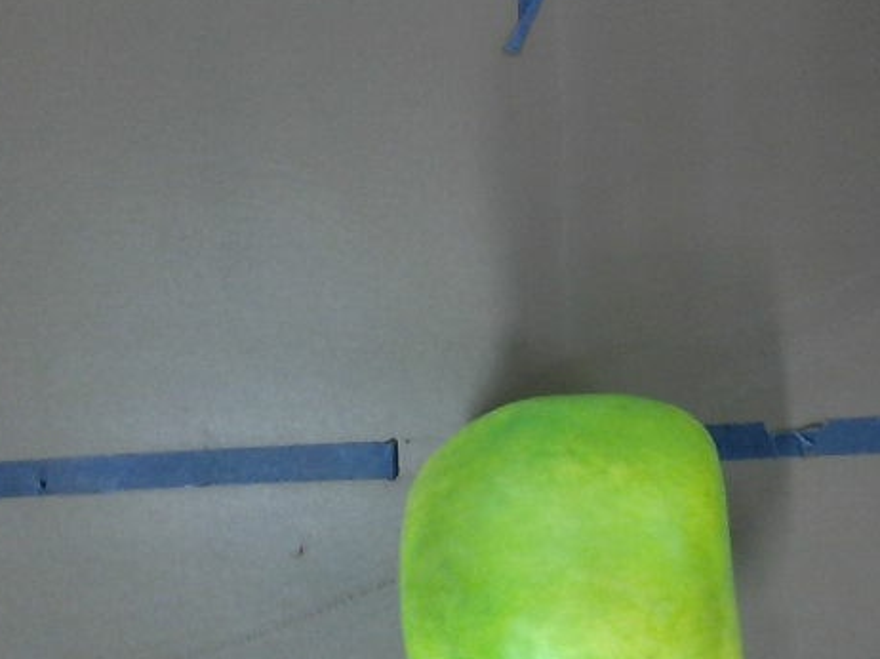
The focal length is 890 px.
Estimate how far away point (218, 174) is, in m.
0.22
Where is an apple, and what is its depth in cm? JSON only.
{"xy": [572, 625], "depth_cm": 16.3}
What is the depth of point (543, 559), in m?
0.17
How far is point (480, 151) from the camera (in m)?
0.22
